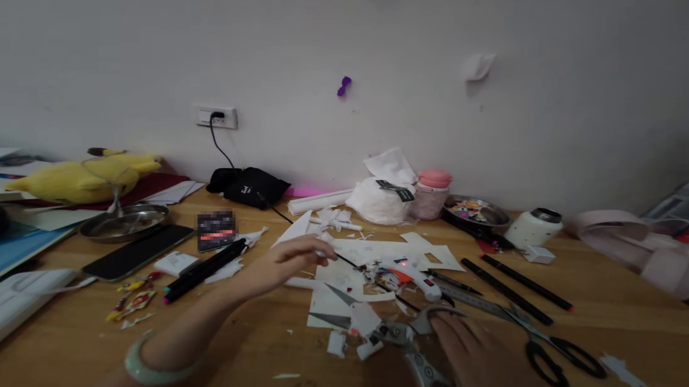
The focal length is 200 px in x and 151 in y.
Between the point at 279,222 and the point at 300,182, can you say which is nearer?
the point at 279,222

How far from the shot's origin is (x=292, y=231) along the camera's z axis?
0.442m

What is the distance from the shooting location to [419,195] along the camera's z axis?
518 millimetres

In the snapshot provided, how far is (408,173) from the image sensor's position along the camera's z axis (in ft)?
1.951

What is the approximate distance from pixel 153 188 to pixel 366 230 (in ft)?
2.099

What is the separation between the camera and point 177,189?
0.604m

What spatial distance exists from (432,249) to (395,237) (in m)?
0.086

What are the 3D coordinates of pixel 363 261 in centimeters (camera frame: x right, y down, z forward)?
(3.8, 17.9, 41.8)

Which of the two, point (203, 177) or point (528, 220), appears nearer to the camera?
point (528, 220)

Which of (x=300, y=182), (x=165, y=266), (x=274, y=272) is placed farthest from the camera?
(x=300, y=182)

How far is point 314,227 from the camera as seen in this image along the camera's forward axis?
0.464m

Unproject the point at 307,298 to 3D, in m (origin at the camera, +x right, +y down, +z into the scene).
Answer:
(-0.058, 0.218, 0.332)

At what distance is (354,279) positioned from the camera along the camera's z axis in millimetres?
376

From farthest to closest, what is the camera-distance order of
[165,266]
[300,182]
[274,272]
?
[300,182] → [165,266] → [274,272]

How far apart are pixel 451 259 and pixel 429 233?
0.100m

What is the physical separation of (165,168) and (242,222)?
40.2cm

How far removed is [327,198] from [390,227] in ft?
0.634

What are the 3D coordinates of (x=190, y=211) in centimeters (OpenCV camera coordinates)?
(-39.1, 6.0, 50.9)

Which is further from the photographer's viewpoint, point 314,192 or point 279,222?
point 314,192

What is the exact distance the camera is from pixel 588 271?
0.463m

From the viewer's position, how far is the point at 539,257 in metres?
0.462

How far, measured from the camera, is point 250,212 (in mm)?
532

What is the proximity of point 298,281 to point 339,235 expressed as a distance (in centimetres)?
15.6
